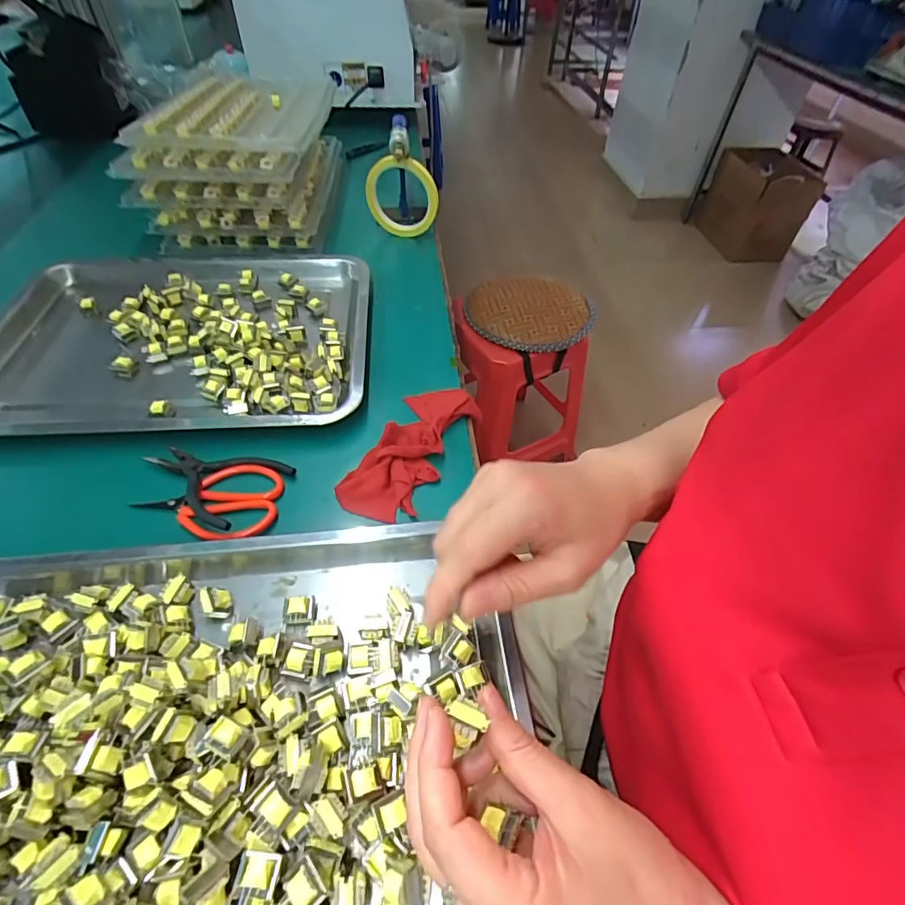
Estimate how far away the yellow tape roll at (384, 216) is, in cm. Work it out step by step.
Edges: (408, 156), (408, 238)
Real size ≈ 11.1 cm
Size in pixels = 238 - 156 = 82 px
Focal length ≈ 480 px
Depth = focal length × real size / size in pixels = 480 × 11.1 / 82 = 65.0 cm
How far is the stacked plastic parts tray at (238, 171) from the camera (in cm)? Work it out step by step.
Edges: (110, 164), (340, 162)
Real size ≈ 32.9 cm
Size in pixels = √((340 - 110)² + (164 - 162)²) = 230 px
Depth = focal length × real size / size in pixels = 480 × 32.9 / 230 = 68.7 cm
